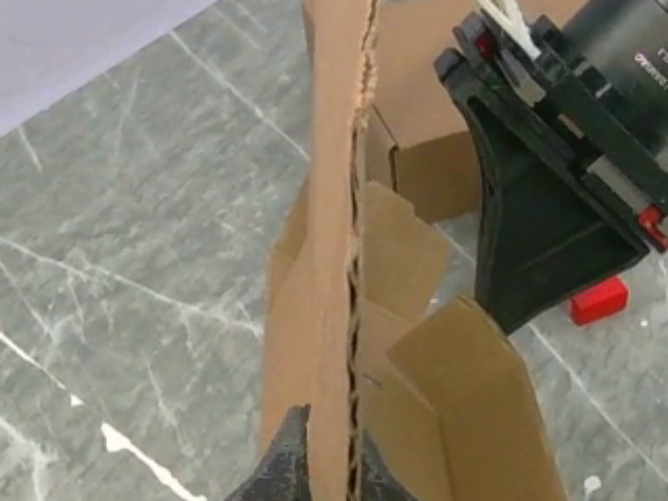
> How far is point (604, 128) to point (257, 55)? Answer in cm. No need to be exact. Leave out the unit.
41
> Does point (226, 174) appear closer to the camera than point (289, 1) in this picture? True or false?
True.
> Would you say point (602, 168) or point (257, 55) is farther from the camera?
point (257, 55)
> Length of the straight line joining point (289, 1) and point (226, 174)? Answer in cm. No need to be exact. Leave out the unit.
22
